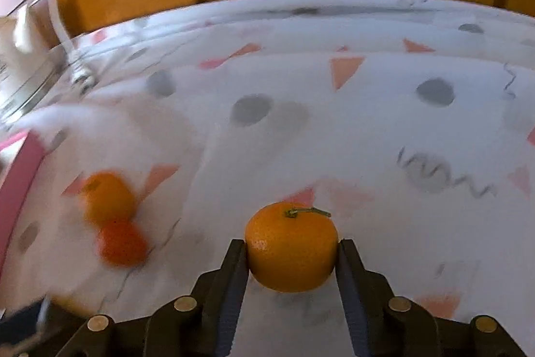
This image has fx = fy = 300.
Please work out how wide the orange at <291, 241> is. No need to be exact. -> ~3 cm
